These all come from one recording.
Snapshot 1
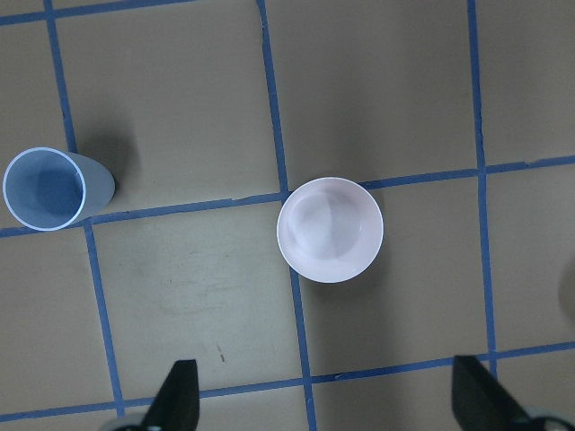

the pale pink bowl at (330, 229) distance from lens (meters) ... 0.505
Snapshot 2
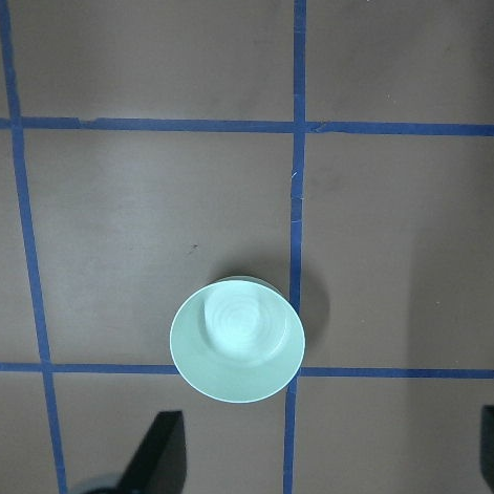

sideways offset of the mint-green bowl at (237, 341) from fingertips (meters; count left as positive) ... 0.067
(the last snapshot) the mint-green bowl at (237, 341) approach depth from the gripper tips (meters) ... 0.305
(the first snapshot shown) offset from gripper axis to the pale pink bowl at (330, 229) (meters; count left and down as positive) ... [-0.034, -0.003]
